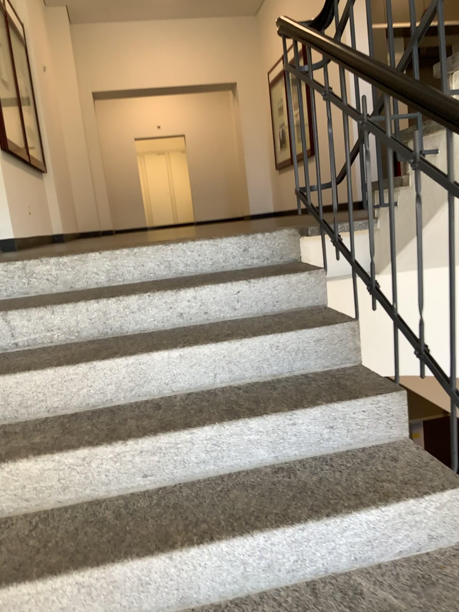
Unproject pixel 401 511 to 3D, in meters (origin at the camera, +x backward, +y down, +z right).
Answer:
(-1.27, 0.52, 0.43)

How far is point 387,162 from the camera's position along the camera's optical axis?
5.24ft

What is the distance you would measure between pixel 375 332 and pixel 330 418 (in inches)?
40.4

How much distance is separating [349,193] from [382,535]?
3.83ft

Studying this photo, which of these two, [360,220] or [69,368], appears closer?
[69,368]

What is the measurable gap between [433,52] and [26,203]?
148 inches

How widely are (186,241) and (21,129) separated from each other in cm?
285

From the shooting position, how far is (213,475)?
1479mm

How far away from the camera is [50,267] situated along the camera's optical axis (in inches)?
86.8

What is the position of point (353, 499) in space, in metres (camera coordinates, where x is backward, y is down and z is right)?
(-1.29, 0.50, 0.31)

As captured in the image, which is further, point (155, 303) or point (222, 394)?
point (155, 303)

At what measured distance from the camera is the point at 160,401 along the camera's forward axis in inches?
65.6

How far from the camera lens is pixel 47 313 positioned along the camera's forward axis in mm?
1932

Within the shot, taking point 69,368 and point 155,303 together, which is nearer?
point 69,368

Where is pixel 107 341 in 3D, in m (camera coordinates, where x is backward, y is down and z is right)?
(-1.87, 0.16, -0.44)

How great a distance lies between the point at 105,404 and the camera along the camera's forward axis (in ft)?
5.54

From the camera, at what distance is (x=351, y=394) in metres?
1.58

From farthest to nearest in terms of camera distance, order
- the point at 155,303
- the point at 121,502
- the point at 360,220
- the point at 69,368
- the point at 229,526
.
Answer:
the point at 360,220, the point at 155,303, the point at 69,368, the point at 121,502, the point at 229,526

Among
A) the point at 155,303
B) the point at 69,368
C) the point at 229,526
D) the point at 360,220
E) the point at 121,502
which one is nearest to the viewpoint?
the point at 229,526

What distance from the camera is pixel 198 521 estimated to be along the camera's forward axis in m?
1.27

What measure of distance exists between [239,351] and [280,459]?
1.30 ft

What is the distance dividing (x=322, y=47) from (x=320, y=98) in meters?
0.29

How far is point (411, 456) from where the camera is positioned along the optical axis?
1456mm
